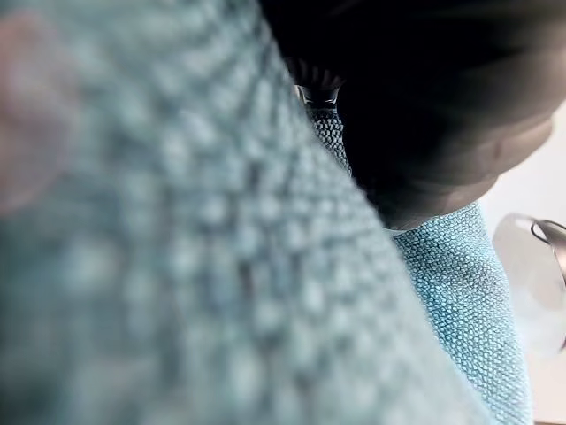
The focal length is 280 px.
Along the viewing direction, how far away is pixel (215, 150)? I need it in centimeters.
6.8 centimeters
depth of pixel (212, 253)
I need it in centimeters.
6.1 centimeters
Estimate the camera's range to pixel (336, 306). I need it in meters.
0.070 meters
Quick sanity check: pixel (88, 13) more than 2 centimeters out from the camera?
yes
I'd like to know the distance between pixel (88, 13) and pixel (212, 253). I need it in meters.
0.055 meters
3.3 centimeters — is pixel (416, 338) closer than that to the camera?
no
